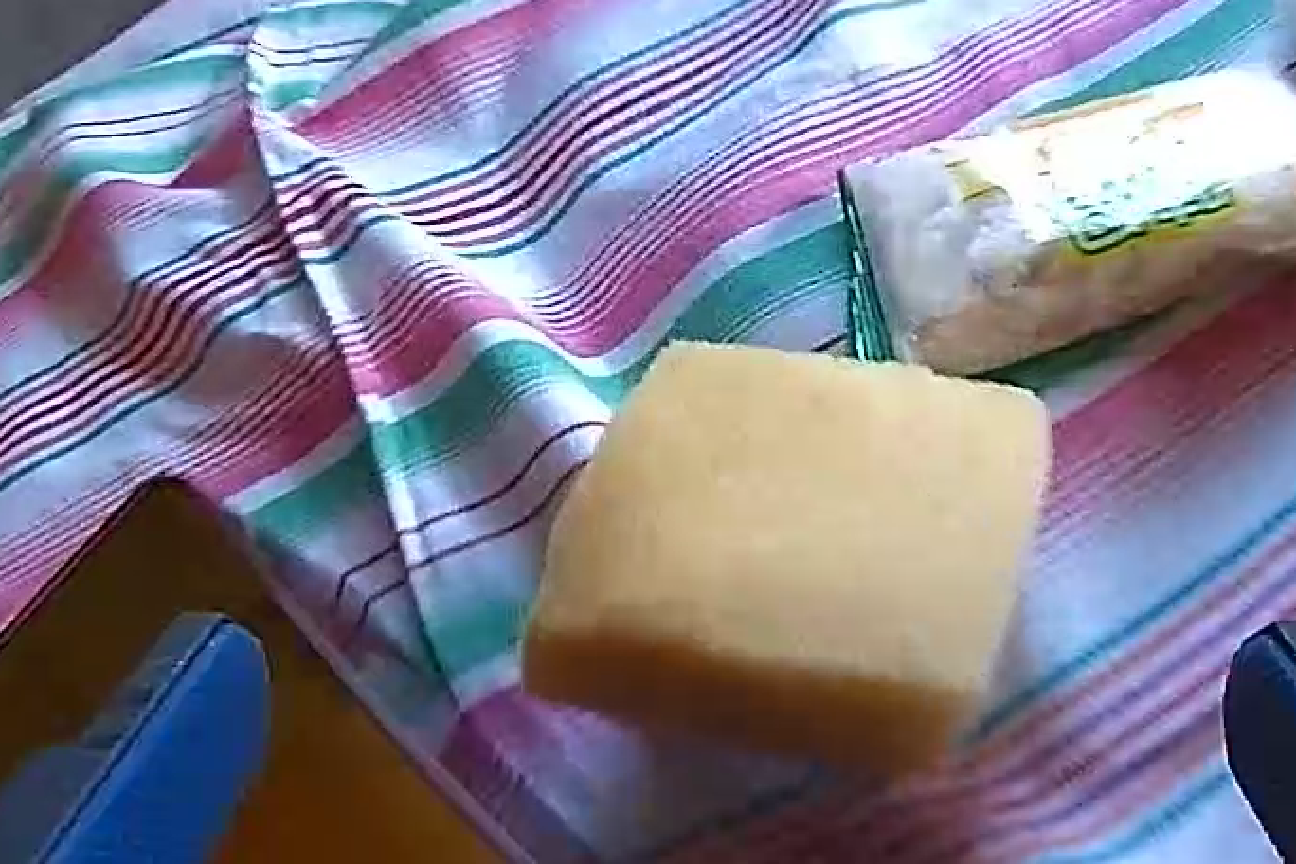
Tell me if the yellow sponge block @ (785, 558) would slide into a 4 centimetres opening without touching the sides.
no
